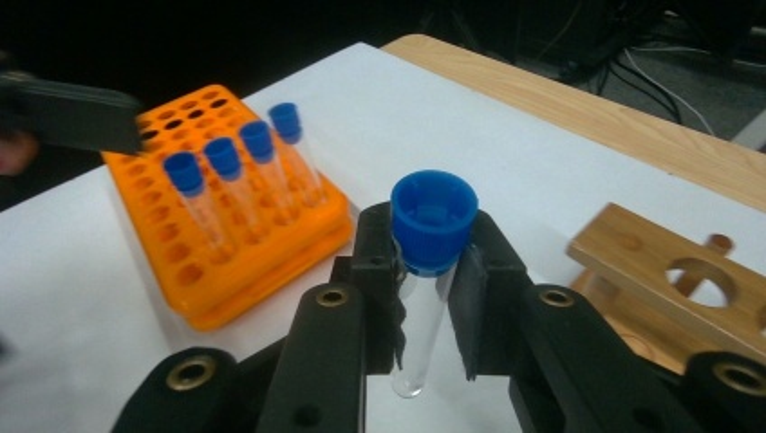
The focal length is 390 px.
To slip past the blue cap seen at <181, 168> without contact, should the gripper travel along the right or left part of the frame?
right
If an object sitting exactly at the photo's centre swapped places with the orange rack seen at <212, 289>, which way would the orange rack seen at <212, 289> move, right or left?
right
